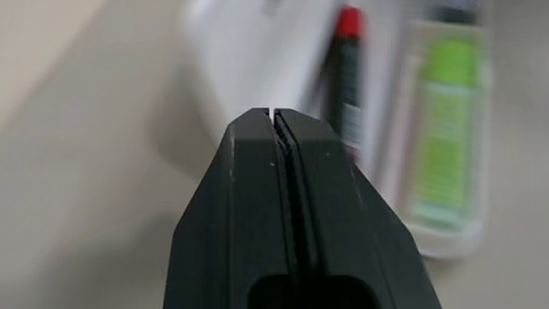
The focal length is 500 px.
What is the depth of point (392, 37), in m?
0.282
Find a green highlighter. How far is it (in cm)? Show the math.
Position in the image: (443, 169)
Endpoints: (419, 130), (471, 135)
Span in the image = sqrt((471 - 419)**2 + (135 - 130)**2) = 52 px
Real span ~ 2.3 cm
Depth = focal length * real span / span in the image = 500 * 2.3 / 52 = 22.1 cm
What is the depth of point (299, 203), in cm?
6.6
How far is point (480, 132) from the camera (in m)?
0.229
